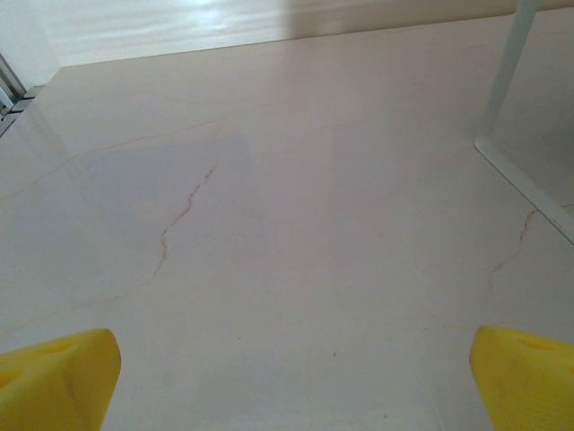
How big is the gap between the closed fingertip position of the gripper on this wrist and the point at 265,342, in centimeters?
8.1

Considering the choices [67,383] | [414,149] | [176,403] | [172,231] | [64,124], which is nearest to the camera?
[67,383]

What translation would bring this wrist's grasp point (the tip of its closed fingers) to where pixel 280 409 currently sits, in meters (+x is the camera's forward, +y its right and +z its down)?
(0.055, -0.005, 0.048)

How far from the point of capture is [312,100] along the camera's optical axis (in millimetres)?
314

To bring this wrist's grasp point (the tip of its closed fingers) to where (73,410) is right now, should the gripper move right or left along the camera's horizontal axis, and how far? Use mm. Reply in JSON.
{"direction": "left", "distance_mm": 49}

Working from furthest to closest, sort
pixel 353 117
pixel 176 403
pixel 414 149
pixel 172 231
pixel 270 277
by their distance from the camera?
pixel 353 117
pixel 414 149
pixel 172 231
pixel 270 277
pixel 176 403

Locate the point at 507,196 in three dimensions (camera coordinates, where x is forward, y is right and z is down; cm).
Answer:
(21.8, 13.7, -1.2)

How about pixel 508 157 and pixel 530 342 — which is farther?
pixel 508 157

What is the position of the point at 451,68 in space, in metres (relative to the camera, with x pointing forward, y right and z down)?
(0.333, 0.156, -0.139)

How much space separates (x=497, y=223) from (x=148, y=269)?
0.205 meters

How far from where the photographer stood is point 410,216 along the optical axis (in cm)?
21.4

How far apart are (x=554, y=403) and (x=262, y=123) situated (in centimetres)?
26.6

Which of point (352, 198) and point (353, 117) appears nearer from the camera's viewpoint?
point (352, 198)

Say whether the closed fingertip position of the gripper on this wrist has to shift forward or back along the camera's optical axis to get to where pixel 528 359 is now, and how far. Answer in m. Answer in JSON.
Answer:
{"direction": "back", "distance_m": 0.021}

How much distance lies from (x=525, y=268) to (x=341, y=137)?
151 millimetres

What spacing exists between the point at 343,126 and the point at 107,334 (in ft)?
0.775

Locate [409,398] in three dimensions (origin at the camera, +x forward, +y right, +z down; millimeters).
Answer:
(147, 51, 77)

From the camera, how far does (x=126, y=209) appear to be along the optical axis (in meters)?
0.240

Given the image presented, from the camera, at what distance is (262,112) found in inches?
12.09

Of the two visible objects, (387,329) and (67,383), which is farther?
(387,329)

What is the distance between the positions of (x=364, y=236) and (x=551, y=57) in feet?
0.940

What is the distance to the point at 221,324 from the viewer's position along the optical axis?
0.583 feet

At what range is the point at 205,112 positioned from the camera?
1.034 feet

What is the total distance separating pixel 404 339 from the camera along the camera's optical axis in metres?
0.164

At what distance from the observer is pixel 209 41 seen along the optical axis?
0.406m

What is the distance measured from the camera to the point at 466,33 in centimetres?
38.1

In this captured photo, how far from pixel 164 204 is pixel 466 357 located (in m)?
0.198
